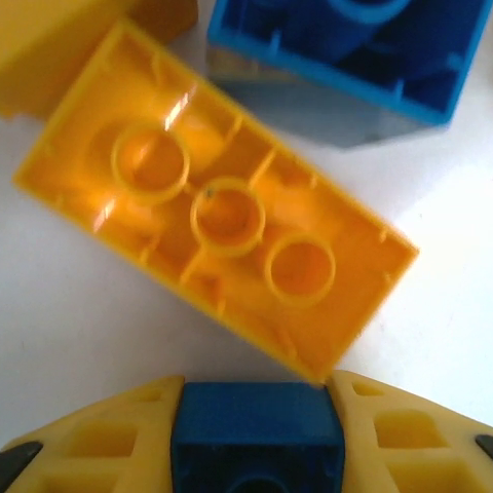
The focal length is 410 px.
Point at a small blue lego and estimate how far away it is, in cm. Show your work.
Location: (256, 437)
Edge pixels: (172, 437), (343, 437)
Size in the image = 343 − 172 = 171 px
True size ≈ 2.7 cm
Distance = focal length × true size / size in the image = 410 × 2.7 / 171 = 6.5 cm
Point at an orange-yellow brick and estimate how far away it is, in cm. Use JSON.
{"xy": [219, 216], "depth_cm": 7.7}
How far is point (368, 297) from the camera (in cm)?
7.5
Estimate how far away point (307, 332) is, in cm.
7.8
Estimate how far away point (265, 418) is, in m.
0.074
